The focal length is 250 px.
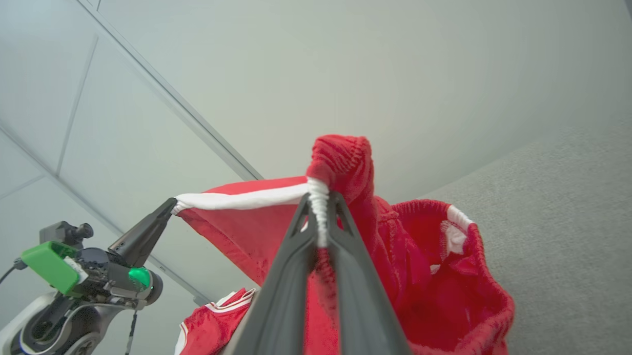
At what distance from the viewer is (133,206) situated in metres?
1.123

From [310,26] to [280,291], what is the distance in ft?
2.091

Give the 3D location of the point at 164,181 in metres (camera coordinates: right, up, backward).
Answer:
(-0.604, -0.017, -0.995)

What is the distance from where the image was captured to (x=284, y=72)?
2.146ft

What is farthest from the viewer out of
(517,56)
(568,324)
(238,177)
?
(238,177)

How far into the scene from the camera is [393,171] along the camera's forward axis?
0.730m

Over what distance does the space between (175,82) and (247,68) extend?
0.843ft

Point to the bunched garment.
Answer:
[431, 282]

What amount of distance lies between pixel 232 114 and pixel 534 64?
0.748 metres

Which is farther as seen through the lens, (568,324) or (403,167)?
(403,167)

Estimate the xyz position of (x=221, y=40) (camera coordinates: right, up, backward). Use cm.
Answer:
(-24.7, 35.7, -64.9)

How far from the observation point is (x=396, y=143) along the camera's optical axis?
2.234 feet

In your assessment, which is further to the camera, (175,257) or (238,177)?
(175,257)

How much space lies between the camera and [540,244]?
0.217 m

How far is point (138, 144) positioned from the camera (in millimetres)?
916

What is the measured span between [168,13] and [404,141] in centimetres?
70.7

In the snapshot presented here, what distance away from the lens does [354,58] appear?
0.591 metres

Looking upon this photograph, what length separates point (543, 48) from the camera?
1.588 feet
